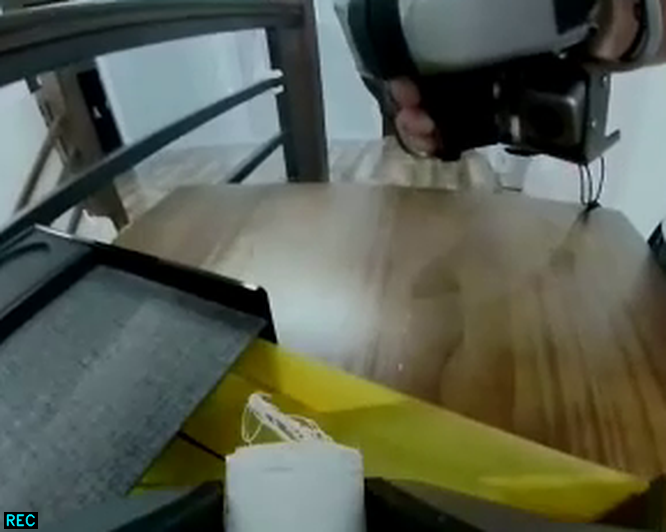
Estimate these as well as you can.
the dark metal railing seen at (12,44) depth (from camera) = 0.261 metres
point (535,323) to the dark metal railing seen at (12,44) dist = 0.574 metres
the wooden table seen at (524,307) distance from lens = 0.264 metres
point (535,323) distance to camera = 0.249 metres
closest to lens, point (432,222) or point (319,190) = point (432,222)
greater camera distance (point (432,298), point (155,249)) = point (155,249)
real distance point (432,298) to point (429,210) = 0.144 metres
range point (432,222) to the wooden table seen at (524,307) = 0.139 metres
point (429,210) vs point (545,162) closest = point (429,210)
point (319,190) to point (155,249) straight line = 0.211 metres
